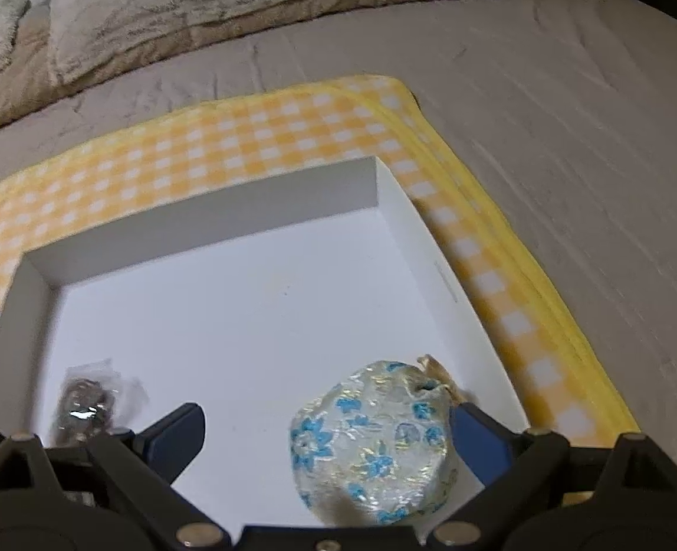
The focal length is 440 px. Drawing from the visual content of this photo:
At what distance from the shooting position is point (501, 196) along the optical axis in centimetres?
36.5

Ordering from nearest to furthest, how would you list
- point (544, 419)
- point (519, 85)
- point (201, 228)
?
point (544, 419), point (201, 228), point (519, 85)

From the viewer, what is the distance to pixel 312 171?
0.34 metres

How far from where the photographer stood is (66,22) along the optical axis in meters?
0.64

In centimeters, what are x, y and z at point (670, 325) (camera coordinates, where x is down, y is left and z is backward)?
(3.3, -24.9, -25.7)

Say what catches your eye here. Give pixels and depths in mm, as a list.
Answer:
- flowered pouch (372,458): 191 mm

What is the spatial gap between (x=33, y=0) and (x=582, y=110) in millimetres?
1270

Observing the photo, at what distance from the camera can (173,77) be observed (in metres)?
0.63

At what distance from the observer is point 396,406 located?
0.20 meters

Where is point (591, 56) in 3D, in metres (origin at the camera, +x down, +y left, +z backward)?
(-0.355, -0.404, -0.554)

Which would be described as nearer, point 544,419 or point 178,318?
point 544,419

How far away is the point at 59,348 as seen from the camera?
0.29 meters

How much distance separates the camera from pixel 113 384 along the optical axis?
270mm

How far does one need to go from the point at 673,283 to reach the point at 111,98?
0.80 m

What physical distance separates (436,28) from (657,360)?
63.8cm

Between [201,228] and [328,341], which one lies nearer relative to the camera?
[328,341]

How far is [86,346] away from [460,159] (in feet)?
1.22

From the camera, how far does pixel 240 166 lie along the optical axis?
0.43 meters
